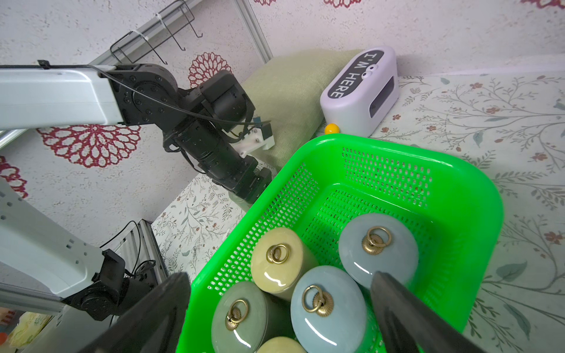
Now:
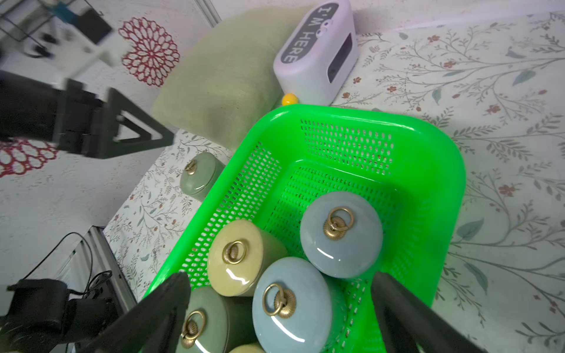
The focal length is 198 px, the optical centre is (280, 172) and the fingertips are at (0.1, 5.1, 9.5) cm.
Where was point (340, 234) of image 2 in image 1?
[378, 250]
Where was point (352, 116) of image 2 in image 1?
[392, 149]
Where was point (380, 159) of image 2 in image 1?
[417, 191]
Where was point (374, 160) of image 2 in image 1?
[411, 192]
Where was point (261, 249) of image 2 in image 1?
[301, 255]
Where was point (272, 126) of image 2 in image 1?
[316, 151]
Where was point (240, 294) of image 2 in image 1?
[276, 293]
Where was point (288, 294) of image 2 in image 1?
[326, 296]
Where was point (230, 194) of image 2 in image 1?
[273, 205]
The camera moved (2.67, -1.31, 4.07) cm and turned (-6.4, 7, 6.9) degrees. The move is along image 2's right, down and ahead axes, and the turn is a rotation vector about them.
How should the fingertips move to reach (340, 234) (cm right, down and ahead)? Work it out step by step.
Same point in image 1: (378, 250)
Lens distortion: small
Without the rotation = (378, 250) rotated by (6.4, -7, -6.9) degrees = (353, 212)
Parallax in y = 212 - 234 = -22 px
Pixels from centre = 212 - 172 = 40 px
Depth = (focal length · move down - pixels from centre · move ahead) / parallax = (198 · (-1.31) - 40 · 4.07) / (-22) = (-259.38 - 162.8) / (-22) = -422.18 / (-22) = 19.2 cm
Right of the camera ≈ 5.9 cm
Down from the camera ≈ 5.6 cm
From the fingertips = (right, down, depth) - fingertips = (5.9, 5.6, 19.2) - (0.1, 5.1, 9.5) = (5.8, 0.5, 9.7) cm
Would the fingertips close on that exact spot? no
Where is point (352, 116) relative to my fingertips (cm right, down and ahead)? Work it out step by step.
Same point in image 1: (392, 149)
Lens distortion: small
Without the rotation = (392, 149) rotated by (6.4, -7, -6.9) degrees = (359, 117)
Parallax in x = 359 - 352 = 7 px, too small to triangulate
Depth by eye ≈ 24.7 cm
Right of the camera ≈ 9.0 cm
Down from the camera ≈ -6.5 cm
From the fingertips = (right, down, depth) - fingertips = (9.0, -6.5, 24.7) - (0.1, 5.1, 9.5) = (8.9, -11.6, 15.2) cm
Would the fingertips close on that exact spot? no
